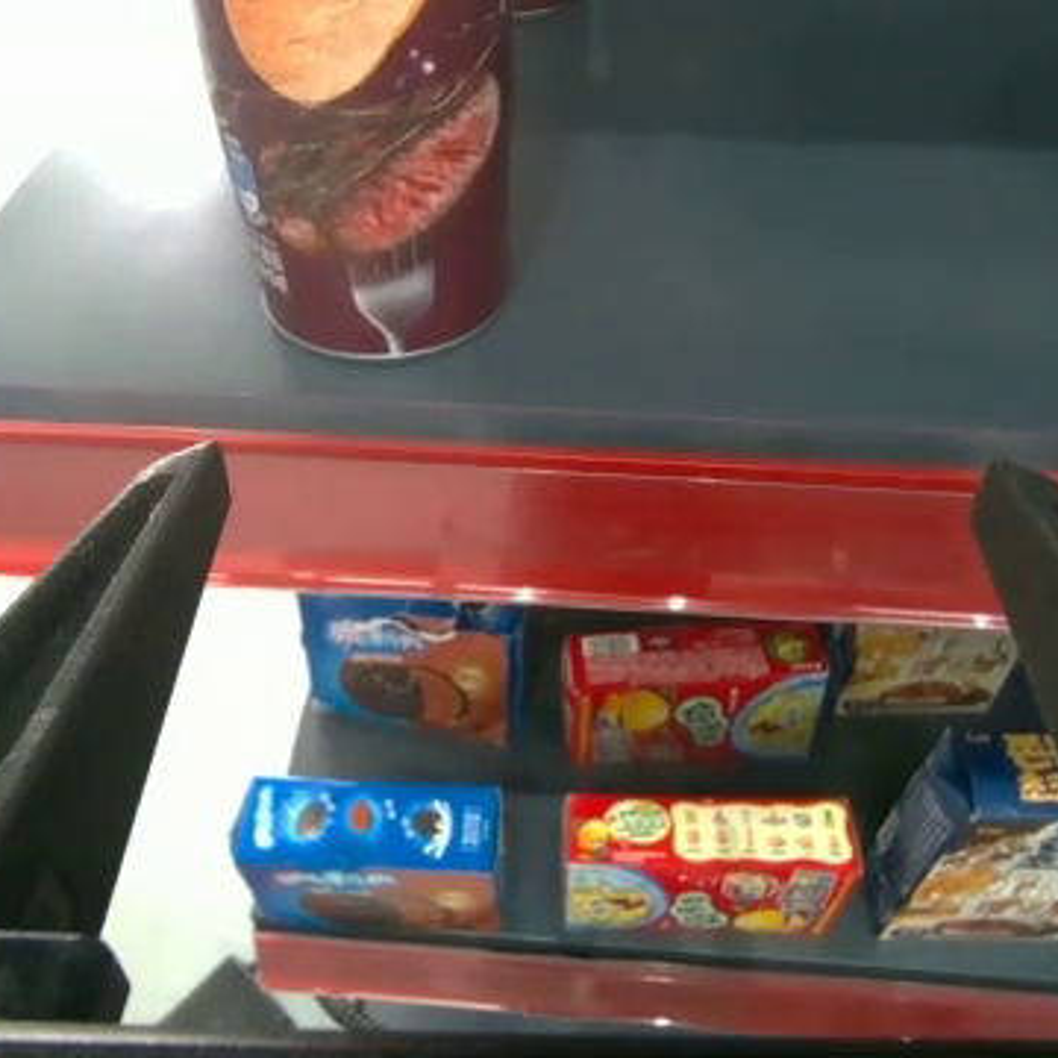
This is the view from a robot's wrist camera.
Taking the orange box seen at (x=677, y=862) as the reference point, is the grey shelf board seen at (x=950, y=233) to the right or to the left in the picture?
right
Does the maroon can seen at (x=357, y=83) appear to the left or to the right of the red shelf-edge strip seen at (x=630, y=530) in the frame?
left
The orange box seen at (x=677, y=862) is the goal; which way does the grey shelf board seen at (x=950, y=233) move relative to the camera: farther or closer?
farther
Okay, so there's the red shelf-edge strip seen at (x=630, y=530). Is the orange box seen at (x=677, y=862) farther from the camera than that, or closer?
farther
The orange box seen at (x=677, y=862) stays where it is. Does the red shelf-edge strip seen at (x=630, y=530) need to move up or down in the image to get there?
down
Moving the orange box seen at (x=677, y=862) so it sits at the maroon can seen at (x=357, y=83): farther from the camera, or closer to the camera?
closer
